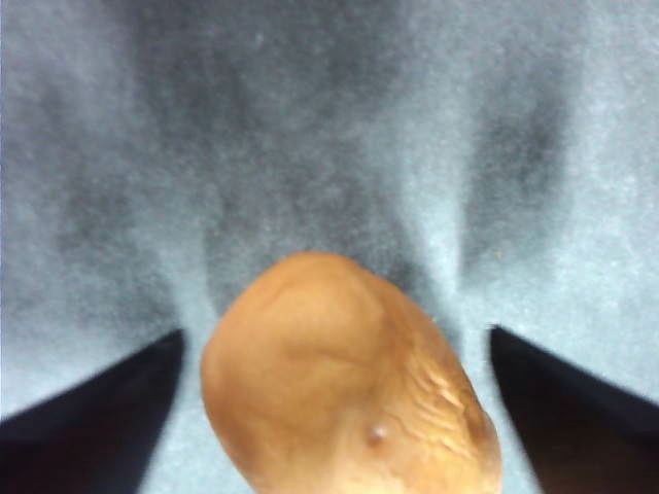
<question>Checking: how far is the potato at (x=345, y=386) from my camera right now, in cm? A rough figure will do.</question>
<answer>9</answer>
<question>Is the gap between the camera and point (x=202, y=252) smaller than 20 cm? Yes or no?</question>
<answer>yes</answer>
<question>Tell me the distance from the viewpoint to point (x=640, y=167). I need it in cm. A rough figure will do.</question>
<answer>15</answer>
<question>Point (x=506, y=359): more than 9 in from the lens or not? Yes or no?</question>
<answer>no</answer>
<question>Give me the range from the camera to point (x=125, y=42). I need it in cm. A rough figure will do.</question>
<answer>11</answer>
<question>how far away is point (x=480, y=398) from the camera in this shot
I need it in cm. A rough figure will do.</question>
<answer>16</answer>
